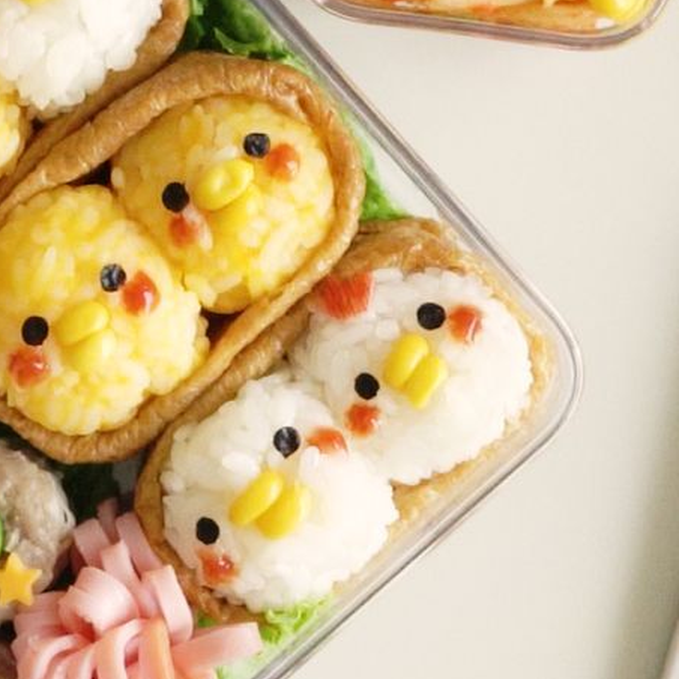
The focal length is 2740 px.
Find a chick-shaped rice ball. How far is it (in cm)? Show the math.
Position in the image: (80, 314)
Opposite edges: (24, 203), (131, 416)
Apparent span = sqrt((131 - 24)^2 + (416 - 203)^2) = 238 px
True span ≈ 3.6 cm
Depth = focal length * true span / apparent span = 2740 * 3.6 / 238 = 41.4 cm
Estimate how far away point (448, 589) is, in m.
0.460
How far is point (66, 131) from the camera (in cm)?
43.3
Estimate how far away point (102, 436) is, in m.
0.426
